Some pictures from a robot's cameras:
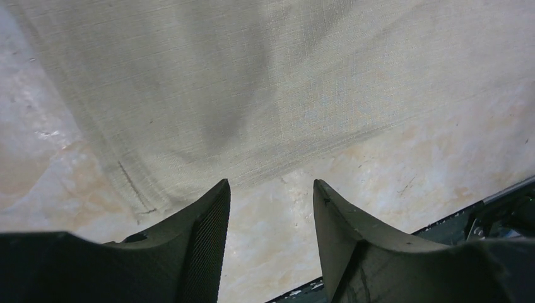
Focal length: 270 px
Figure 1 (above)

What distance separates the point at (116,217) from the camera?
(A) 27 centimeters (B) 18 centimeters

B

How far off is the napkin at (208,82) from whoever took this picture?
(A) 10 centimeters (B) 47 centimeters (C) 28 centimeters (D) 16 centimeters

D

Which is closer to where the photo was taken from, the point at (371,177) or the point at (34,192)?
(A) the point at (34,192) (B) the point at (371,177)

A

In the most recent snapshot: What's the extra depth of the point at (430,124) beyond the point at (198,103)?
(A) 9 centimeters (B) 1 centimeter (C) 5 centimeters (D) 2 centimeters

A

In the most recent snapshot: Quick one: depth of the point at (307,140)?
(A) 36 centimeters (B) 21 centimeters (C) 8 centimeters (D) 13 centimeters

B

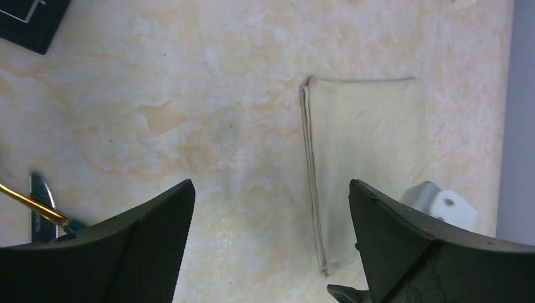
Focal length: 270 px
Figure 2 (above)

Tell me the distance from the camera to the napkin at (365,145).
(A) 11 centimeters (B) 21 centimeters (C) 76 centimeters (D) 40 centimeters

D

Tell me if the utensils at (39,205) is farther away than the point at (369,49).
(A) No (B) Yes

A

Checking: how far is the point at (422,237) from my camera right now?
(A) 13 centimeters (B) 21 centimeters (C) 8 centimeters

C

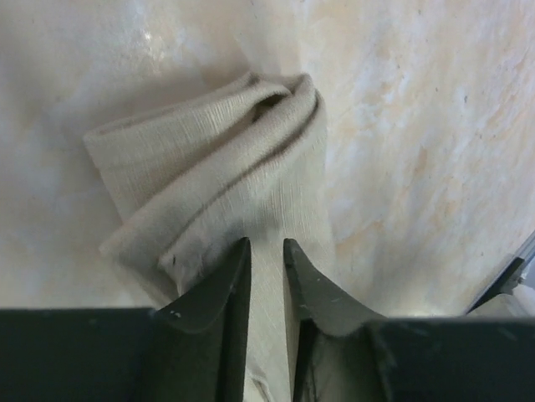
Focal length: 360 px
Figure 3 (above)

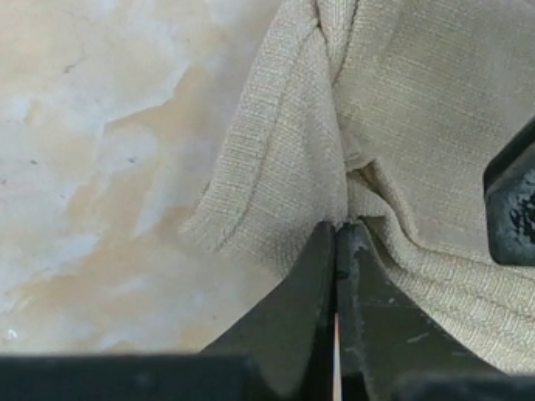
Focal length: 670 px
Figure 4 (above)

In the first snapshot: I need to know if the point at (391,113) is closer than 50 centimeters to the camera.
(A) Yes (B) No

A

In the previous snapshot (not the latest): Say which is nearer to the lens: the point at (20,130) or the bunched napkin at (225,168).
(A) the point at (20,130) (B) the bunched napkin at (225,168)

A

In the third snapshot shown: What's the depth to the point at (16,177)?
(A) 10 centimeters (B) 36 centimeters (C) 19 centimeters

A

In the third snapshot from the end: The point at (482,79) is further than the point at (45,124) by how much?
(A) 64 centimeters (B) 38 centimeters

B

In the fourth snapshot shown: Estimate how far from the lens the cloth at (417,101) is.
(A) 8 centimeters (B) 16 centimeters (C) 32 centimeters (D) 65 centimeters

B

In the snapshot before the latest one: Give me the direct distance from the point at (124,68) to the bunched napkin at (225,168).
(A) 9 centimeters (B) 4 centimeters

B

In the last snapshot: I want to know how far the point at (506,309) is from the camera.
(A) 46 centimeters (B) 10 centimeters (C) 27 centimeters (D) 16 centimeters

D

